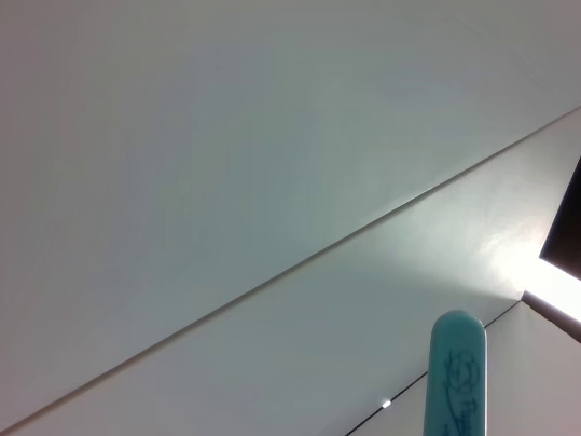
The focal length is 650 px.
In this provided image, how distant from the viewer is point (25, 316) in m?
0.418

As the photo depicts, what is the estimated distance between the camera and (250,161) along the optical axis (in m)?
0.485

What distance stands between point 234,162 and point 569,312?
3257 mm

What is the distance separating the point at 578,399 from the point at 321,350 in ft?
1.668

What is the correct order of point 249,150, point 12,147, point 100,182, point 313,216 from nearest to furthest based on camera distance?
point 12,147 < point 100,182 < point 249,150 < point 313,216

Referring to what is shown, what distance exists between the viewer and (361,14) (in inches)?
19.17

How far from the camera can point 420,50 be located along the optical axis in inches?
22.06

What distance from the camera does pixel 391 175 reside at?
0.634m

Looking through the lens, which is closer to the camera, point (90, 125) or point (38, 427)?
point (90, 125)

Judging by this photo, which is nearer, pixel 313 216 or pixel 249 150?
pixel 249 150

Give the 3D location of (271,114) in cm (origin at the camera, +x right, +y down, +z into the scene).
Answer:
(-1.4, -7.4, 47.5)

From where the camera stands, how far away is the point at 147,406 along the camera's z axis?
558 mm

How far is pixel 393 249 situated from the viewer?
723 mm

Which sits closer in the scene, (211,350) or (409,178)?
(211,350)

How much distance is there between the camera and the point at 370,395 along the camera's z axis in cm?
91.2

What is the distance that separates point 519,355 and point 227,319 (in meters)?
0.675

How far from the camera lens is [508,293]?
3.607 feet

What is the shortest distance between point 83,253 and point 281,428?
0.432 metres

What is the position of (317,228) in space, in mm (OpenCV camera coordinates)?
(24, 9, 593)

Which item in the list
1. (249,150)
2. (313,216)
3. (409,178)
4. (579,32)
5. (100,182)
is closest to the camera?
(100,182)

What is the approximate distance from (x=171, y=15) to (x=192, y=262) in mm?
191

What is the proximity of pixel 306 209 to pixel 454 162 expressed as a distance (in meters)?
0.224

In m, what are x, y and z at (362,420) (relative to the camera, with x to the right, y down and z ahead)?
(0.104, 0.293, 0.947)
